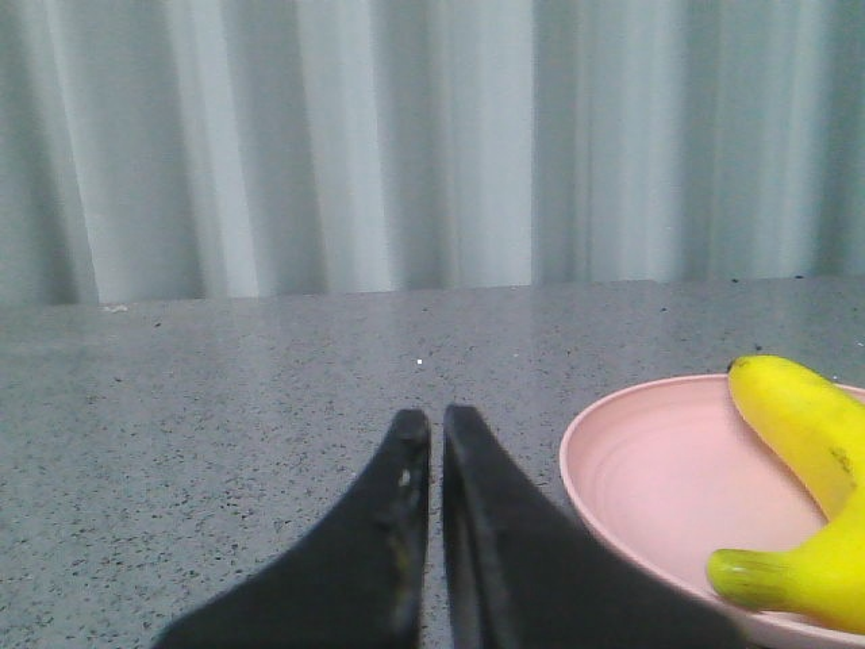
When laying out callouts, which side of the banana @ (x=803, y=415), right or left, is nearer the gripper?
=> left
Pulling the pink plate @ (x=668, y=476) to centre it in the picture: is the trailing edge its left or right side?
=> right
